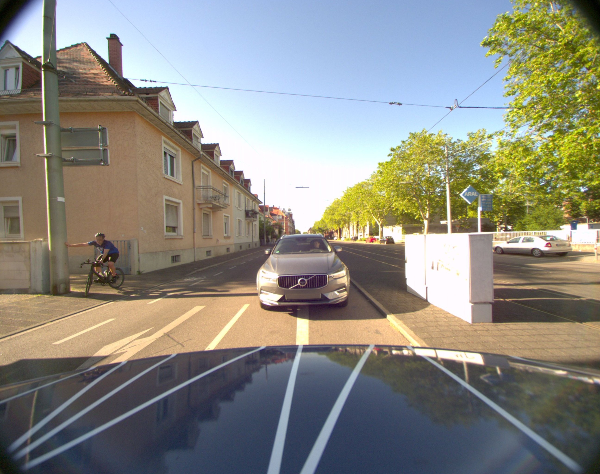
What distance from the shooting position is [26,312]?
4999 mm

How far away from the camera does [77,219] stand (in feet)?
30.1

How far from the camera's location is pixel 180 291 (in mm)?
7122

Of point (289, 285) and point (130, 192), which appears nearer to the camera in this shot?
point (289, 285)

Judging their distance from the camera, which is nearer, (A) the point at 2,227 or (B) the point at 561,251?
(A) the point at 2,227

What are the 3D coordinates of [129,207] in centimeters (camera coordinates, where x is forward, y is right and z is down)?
(920, -751, -137)

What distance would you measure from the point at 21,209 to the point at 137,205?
5018 millimetres

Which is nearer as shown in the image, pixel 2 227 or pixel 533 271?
pixel 533 271

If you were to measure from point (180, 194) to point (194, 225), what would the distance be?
2.18 m

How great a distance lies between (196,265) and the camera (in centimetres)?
1305

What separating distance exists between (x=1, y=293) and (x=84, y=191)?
16.7ft

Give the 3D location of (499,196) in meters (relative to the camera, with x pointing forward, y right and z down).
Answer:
(45.84, 43.19, -9.29)

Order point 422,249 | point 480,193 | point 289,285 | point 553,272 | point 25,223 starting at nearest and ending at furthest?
point 289,285, point 422,249, point 553,272, point 25,223, point 480,193

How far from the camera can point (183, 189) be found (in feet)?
42.3

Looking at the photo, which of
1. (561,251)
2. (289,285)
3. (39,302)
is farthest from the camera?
(561,251)

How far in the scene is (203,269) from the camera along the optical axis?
1124 cm

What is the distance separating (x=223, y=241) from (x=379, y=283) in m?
15.7

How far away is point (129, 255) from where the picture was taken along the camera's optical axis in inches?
353

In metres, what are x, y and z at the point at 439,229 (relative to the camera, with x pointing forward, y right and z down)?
(43.53, 28.47, -1.98)

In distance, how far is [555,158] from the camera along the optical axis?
1254 cm

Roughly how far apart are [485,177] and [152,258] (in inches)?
1305

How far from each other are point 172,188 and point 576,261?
23160 mm

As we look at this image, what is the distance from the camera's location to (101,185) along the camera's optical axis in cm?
920
